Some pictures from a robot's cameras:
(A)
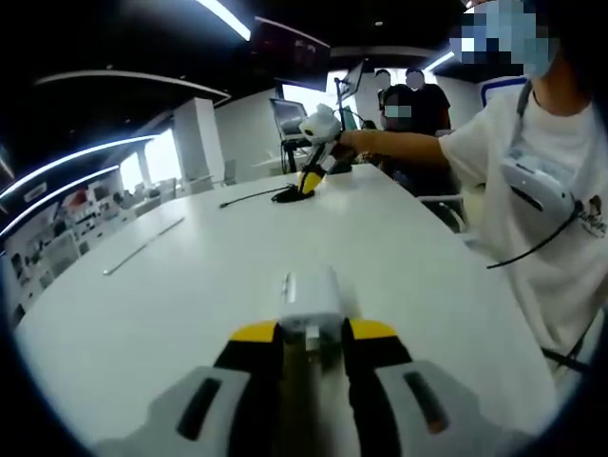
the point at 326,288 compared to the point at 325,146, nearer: The point at 326,288.
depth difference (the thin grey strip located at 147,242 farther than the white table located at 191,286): 17.1 cm.
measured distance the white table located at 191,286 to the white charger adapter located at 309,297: 15.9 cm.
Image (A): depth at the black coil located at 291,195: 42.8 cm.
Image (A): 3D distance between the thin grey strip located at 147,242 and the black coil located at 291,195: 36.8 cm.
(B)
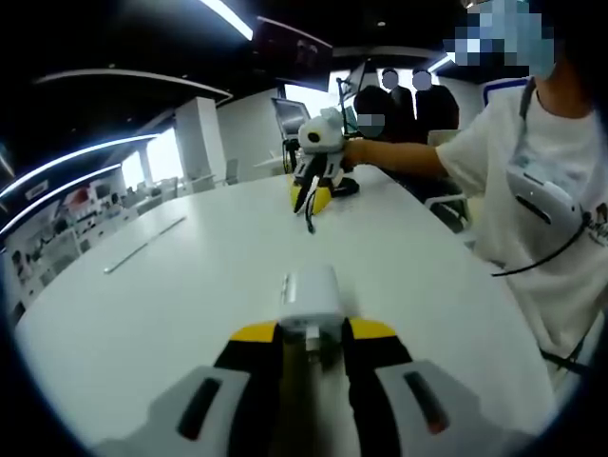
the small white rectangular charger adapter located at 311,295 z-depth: 11.2 cm.
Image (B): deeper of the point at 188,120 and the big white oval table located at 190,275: The point at 188,120.
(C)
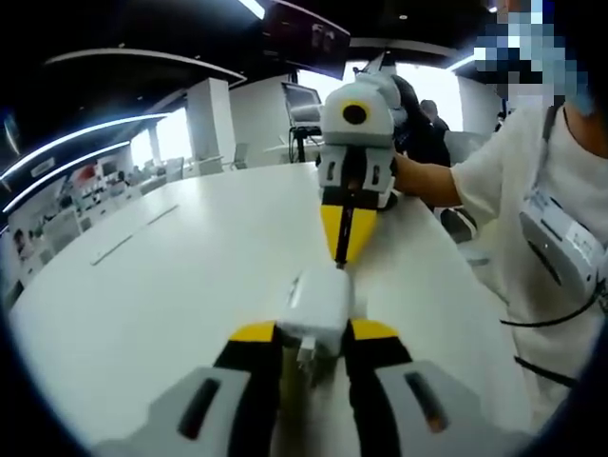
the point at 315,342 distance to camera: 8.6 cm.
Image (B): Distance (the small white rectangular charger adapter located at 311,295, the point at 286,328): 2.4 cm.
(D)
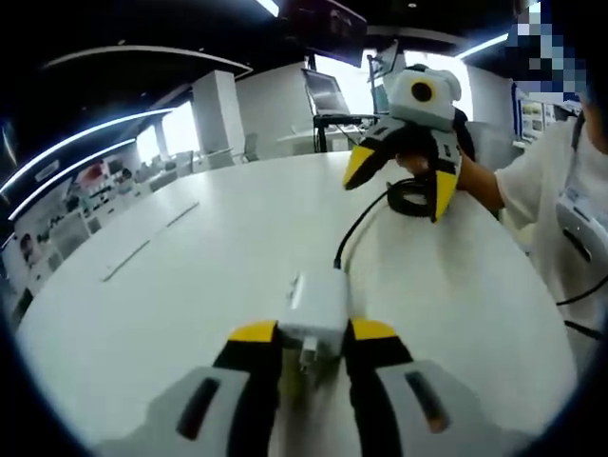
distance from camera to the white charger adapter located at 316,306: 9.6 cm.
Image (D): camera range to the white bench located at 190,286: 17.9 cm.
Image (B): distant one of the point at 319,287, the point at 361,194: The point at 361,194.
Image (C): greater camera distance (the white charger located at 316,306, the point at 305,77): The point at 305,77.
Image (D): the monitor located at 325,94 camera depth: 77.3 cm.
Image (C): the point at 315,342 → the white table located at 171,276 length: 19.2 cm.
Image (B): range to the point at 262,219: 35.3 cm.
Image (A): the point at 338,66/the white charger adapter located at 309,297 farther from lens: The point at 338,66.
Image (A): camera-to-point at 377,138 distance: 42.9 cm.
